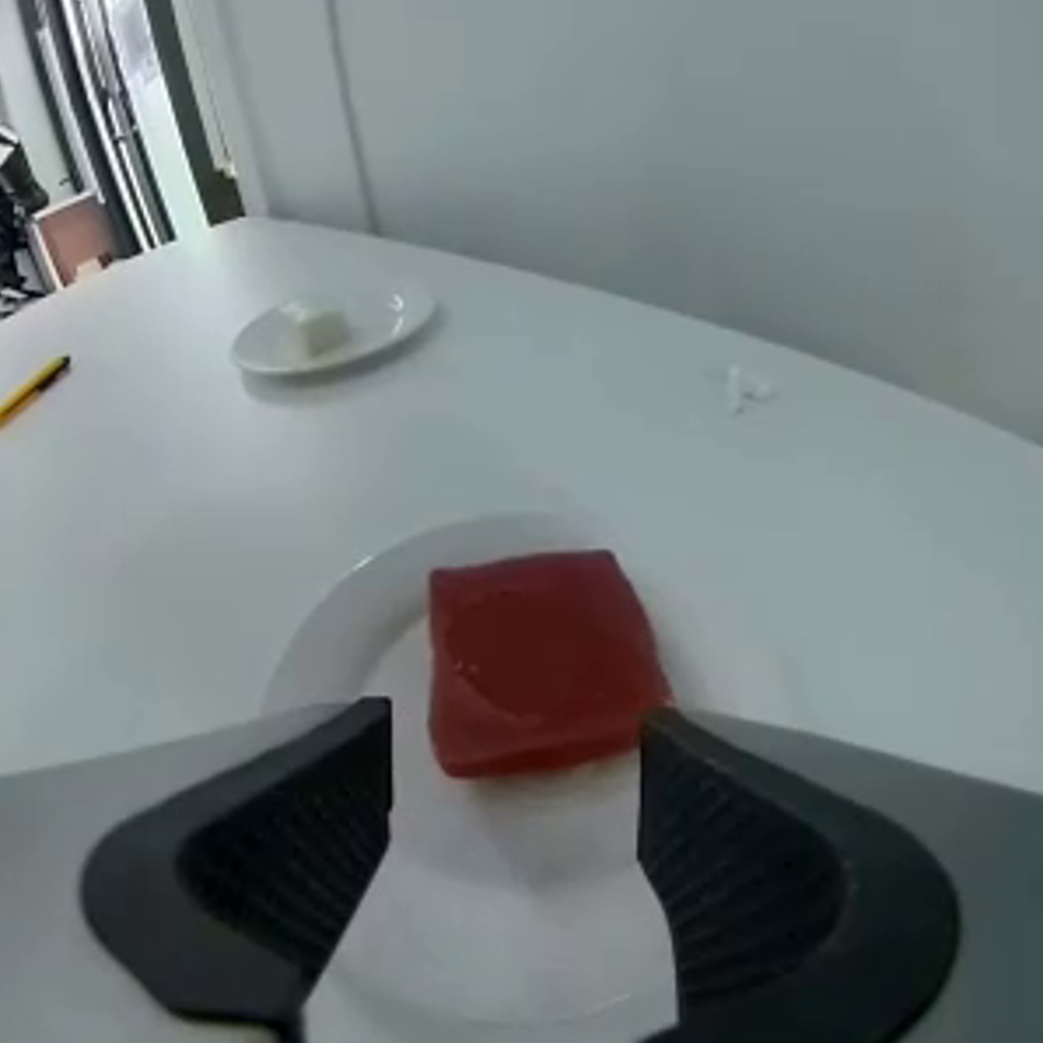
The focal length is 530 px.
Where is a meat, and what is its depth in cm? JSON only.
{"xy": [537, 659], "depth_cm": 13.4}
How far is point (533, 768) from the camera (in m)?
0.120
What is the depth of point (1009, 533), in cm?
16.8
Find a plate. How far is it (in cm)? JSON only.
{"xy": [334, 628], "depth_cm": 17.1}
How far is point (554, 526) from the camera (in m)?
0.196
